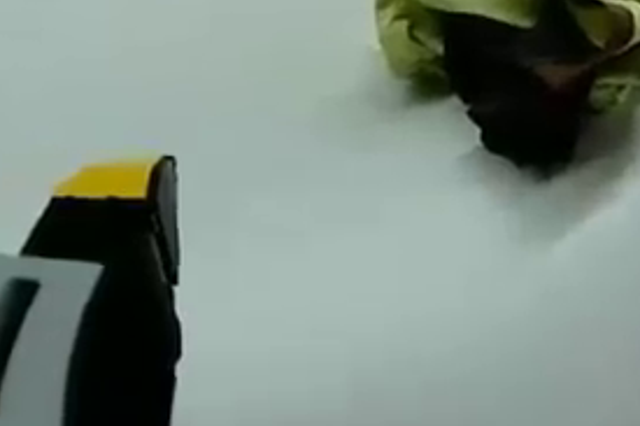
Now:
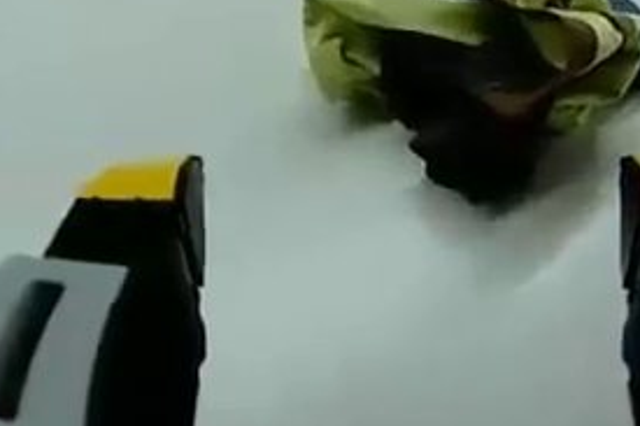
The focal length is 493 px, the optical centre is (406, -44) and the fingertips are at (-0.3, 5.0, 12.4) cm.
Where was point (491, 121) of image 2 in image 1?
[539, 94]
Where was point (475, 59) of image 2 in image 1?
[527, 38]
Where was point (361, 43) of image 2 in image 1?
[427, 24]
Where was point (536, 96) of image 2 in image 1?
[579, 70]
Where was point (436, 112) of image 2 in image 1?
[490, 89]
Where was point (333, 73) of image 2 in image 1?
[401, 52]
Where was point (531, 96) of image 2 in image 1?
[576, 69]
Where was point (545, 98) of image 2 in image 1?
[587, 74]
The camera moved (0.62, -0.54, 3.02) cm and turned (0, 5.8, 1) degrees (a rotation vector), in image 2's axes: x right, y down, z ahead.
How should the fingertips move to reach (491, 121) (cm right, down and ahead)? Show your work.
Match in image 1: (539, 94)
Lens distortion: small
Without the rotation = (539, 94) rotated by (0, -5.8, -1) degrees = (489, 89)
Disparity in y = 89 - 121 = -32 px
Pixels from centre = 89 - (-44) = 133 px
Depth = (focal length * move down - pixels from centre * move ahead) / disparity = (493 * (-0.54) - 133 * 3.02) / (-32) = (-266.22 - 401.66) / (-32) = -667.88 / (-32) = 20.9 cm
Right of the camera: about 3.8 cm
Down from the camera: about 7.3 cm
Offset = (right, down, depth) - fingertips = (3.8, 7.3, 20.9) - (-0.3, 5.0, 12.4) = (4.1, 2.3, 8.5) cm
Is that point where the fingertips would close? no
